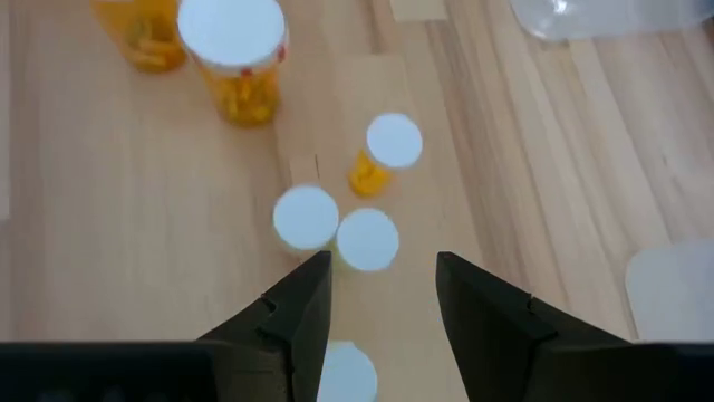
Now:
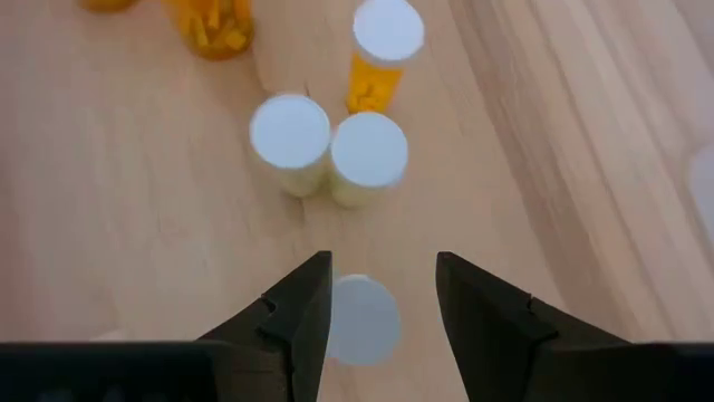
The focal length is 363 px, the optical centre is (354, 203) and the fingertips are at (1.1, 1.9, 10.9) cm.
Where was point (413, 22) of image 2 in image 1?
[414, 141]
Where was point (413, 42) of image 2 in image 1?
[413, 156]
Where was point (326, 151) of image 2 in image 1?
[333, 236]
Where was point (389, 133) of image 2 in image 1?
[385, 230]
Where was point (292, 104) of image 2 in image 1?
[310, 193]
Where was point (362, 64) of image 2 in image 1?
[368, 162]
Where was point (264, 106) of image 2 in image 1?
[287, 193]
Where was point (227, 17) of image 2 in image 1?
[256, 92]
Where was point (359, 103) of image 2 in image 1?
[360, 182]
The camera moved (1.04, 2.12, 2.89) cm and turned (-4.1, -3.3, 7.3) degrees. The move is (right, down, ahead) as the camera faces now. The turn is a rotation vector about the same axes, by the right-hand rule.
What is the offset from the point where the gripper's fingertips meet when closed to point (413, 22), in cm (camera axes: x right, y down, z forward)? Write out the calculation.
Match in image 1: (414, 141)
Lens distortion: small
Corrected for the turn = (414, 141) rotated by (4.1, 3.3, -7.3) degrees = (426, 104)
Shift in y = 104 − 22 = 82 px
Pixels from centre = 104 − 203 = -99 px
Depth = (focal length × move down − pixels from centre × move ahead) ÷ shift = (363 × 2.12 − (-99) × 2.89) ÷ 82 = (769.56 − (-286.11)) ÷ 82 = 1055.67 ÷ 82 = 12.9 cm
Right of the camera = (x − centre x) × depth ÷ focal length = (413 − 354) × 12.9 ÷ 363 = 2.1 cm
Down from the camera = (y − centre y) × depth ÷ focal length = (22 − 203) × 12.9 ÷ 363 = -6.4 cm
Offset = (right, down, depth) − fingertips = (2.1, -6.4, 12.9) − (1.1, 1.9, 10.9) = (1.0, -8.3, 2.0) cm
Between the fingers? no
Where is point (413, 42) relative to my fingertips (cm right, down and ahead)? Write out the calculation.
Match in image 1: (413, 156)
Lens distortion: small
Corrected for the turn = (413, 156) rotated by (4.1, 3.3, -7.3) degrees = (427, 120)
Shift in y = 120 − 42 = 78 px
Pixels from centre = 120 − 203 = -83 px
Depth = (focal length × move down − pixels from centre × move ahead) ÷ shift = (363 × 2.12 − (-83) × 2.89) ÷ 78 = (769.56 − (-239.87)) ÷ 78 = 1009.43 ÷ 78 = 12.9 cm
Right of the camera = (x − centre x) × depth ÷ focal length = (413 − 354) × 12.9 ÷ 363 = 2.1 cm
Down from the camera = (y − centre y) × depth ÷ focal length = (42 − 203) × 12.9 ÷ 363 = -5.7 cm
Offset = (right, down, depth) − fingertips = (2.1, -5.7, 12.9) − (1.1, 1.9, 10.9) = (1.0, -7.6, 2.0) cm
Between the fingers? no
